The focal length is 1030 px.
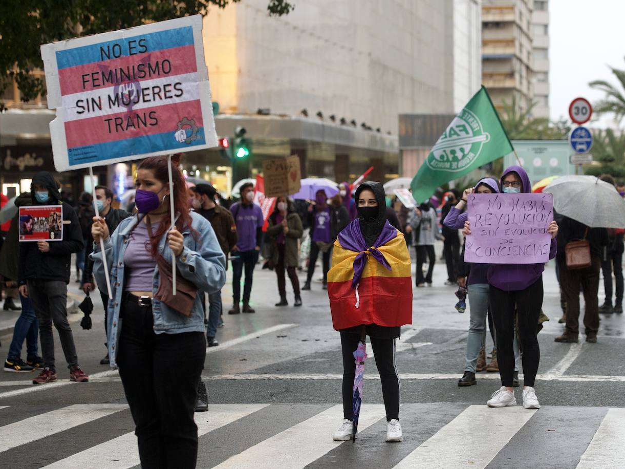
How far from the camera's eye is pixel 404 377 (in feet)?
31.5

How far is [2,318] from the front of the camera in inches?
577

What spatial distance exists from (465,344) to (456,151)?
2.21 metres

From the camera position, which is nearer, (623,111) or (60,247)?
(60,247)

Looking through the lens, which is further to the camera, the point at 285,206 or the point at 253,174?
the point at 253,174

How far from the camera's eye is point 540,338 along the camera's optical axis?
12.1 meters

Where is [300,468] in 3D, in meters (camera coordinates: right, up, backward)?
(-0.07, -1.39, -6.13)

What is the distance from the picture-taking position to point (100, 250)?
5706 mm

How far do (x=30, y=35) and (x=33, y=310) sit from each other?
5062 millimetres

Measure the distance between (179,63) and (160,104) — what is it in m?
0.26

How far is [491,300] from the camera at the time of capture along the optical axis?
820 centimetres

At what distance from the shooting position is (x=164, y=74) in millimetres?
5815

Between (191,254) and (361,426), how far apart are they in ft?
9.34

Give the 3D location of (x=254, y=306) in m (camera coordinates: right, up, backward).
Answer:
(-0.94, -1.17, -16.57)

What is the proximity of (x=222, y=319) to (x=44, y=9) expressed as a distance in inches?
193

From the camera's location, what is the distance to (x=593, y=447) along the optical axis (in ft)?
21.3

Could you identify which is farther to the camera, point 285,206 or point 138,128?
point 285,206

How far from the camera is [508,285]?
8058 millimetres

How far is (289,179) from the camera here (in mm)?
19704

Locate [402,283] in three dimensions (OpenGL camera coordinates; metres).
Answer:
(0.60, -0.33, -6.89)

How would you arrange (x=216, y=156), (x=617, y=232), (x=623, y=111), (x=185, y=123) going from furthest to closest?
(x=623, y=111)
(x=216, y=156)
(x=617, y=232)
(x=185, y=123)

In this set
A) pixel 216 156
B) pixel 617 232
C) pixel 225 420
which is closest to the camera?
pixel 225 420

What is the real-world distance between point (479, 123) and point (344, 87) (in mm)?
46801
